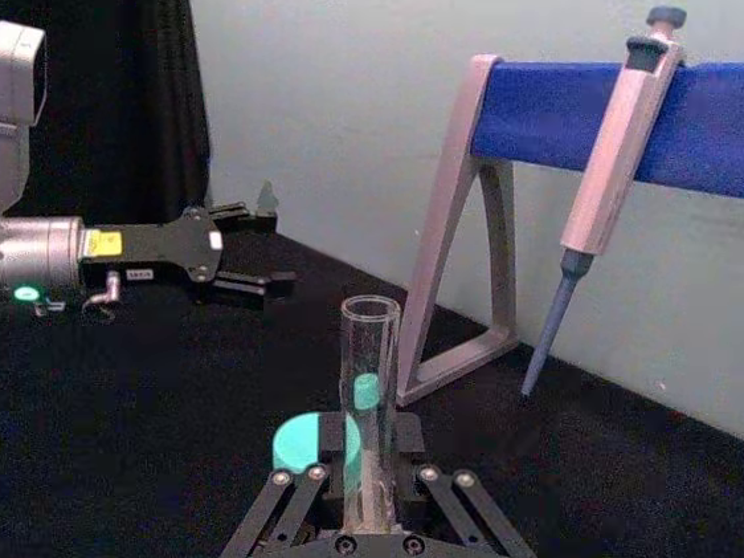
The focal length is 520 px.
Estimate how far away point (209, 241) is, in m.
0.39
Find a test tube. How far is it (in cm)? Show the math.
Location: (370, 493)
Edges: (345, 414), (394, 415)
Size in pixels = sqrt((394 - 345)**2 + (415 - 414)**2) = 49 px
Actual size ~ 1.3 cm
Depth = focal length * actual size / size in pixels = 520 * 1.3 / 49 = 13.8 cm
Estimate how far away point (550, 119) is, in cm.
34.3
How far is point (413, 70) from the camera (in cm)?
57.1
